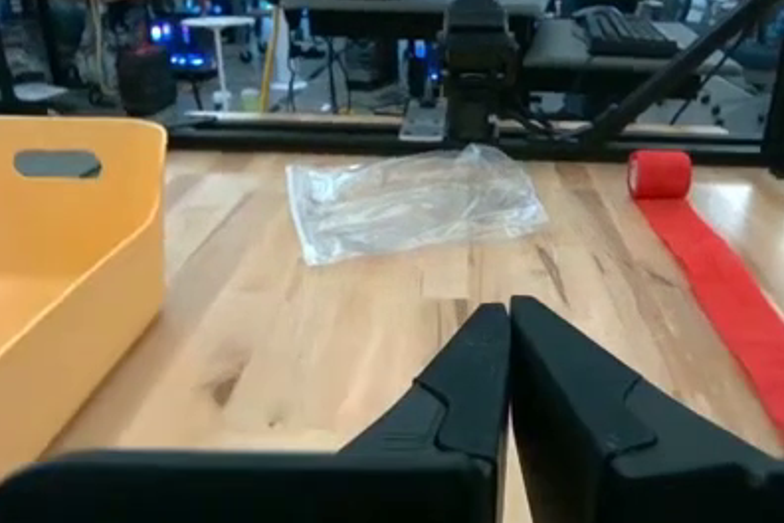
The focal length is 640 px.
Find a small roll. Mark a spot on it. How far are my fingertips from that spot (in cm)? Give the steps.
Where the fingertips would meet: at (508, 334), depth ≈ 11.0 cm
Small roll: at (658, 173), depth ≈ 64.7 cm
Forward = object depth - fingertip depth = 64.7 - 11.0 = 53.7 cm
Right of the fingertips ≈ 20.1 cm
Down from the fingertips ≈ -6.9 cm
Distance = √(forward² + right² + down²) = √(53.7² + 20.1² + (-6.9)²) = 57.8 cm
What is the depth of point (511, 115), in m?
0.808
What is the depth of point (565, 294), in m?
0.475
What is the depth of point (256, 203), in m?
0.623
